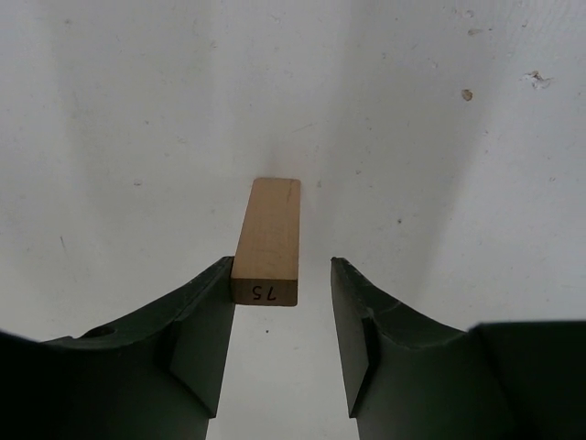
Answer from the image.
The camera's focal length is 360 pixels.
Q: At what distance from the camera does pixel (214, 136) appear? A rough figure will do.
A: 7 inches.
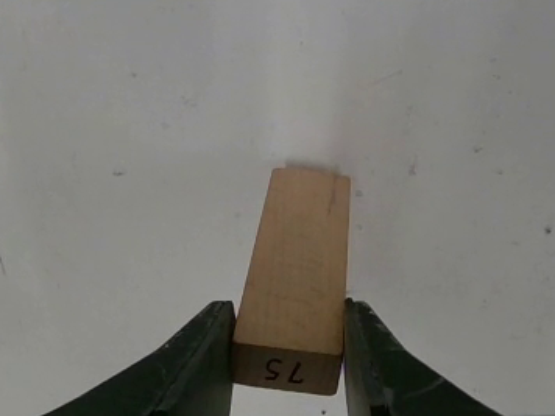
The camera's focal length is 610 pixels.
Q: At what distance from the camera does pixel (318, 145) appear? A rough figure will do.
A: 8 inches.
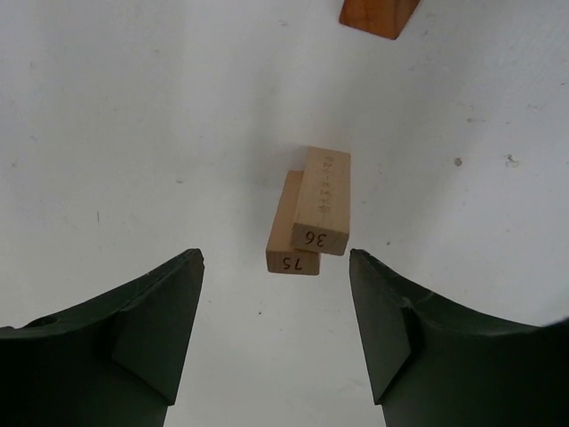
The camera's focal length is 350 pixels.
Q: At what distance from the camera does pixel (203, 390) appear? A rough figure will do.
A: 16 inches.
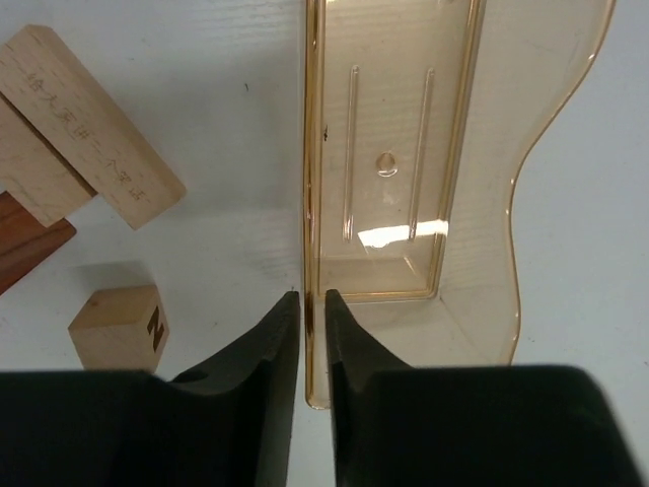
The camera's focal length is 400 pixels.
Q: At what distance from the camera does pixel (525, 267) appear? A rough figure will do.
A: 9 inches.
